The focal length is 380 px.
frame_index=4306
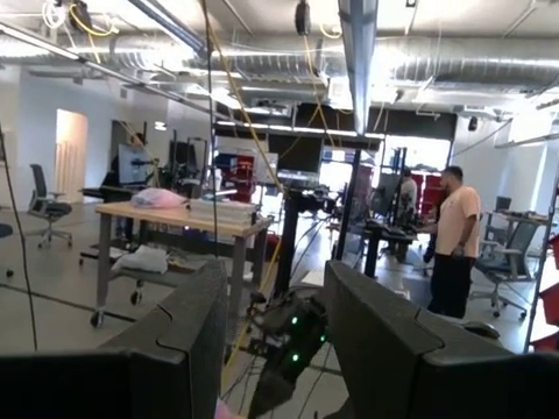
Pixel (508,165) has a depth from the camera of 5.0 m.
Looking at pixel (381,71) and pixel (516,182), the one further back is pixel (516,182).
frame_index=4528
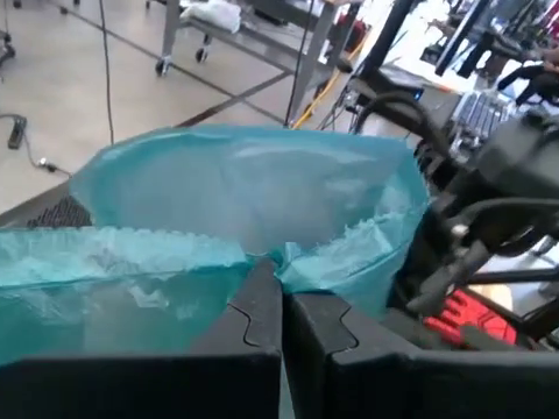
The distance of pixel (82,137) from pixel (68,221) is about 1.4 m.
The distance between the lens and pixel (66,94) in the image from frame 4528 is 2.4 m.
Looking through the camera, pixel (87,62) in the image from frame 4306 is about 4.4 m away.
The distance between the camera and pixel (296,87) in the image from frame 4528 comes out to 2.8 m.
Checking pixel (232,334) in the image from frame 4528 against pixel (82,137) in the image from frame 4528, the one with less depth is pixel (232,334) in the image from frame 4528.
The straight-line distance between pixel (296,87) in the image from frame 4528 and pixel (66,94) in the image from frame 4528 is 1.6 m.
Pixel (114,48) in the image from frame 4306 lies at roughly 4.3 m from the camera.
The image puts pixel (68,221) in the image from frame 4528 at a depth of 0.9 m.
